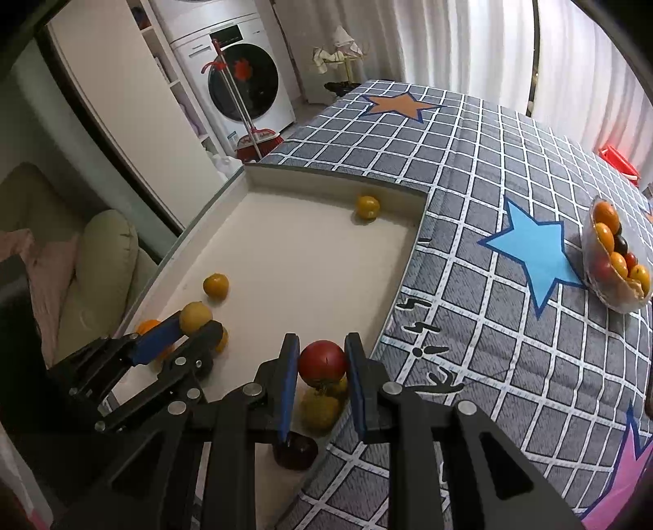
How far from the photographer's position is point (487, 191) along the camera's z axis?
217mm

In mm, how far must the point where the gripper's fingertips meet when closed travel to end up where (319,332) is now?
52

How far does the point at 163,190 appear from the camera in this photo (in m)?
0.73

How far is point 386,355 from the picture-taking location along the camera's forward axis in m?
0.16

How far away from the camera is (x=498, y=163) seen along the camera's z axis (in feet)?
0.78

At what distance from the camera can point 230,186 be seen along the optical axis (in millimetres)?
255

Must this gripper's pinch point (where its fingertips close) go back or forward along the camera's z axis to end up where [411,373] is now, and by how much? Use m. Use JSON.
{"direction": "forward", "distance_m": 0.023}

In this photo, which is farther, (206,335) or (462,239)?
(462,239)

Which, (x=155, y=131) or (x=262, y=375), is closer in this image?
(x=262, y=375)

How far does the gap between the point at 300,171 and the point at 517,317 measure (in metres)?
0.24

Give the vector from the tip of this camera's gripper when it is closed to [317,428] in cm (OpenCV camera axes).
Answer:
(-0.3, 5.5, 0.5)

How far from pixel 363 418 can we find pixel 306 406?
0.08 metres

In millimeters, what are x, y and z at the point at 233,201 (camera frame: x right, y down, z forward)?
(-100, -89, 268)

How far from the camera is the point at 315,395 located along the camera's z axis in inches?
5.67

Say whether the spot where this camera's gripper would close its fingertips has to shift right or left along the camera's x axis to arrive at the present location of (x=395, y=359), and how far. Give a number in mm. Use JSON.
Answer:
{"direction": "right", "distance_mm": 50}

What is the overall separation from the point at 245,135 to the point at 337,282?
124.1 centimetres

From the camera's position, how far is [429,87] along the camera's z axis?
1.231 ft

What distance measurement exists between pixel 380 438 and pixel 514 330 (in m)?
0.15

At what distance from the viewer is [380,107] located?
1.162ft

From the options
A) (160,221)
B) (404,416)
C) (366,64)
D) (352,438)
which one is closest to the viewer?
(404,416)

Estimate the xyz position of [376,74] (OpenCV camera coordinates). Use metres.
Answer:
(0.360, -1.305, 1.181)

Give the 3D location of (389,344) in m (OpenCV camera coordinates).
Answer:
(0.049, 0.047, 0.167)

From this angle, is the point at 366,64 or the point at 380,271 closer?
the point at 380,271

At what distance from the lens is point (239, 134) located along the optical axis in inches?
45.84

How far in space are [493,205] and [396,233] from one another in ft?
0.39

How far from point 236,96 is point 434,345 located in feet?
3.99

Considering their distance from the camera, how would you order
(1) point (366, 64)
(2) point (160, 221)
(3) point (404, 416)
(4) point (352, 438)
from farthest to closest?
(1) point (366, 64) → (2) point (160, 221) → (4) point (352, 438) → (3) point (404, 416)
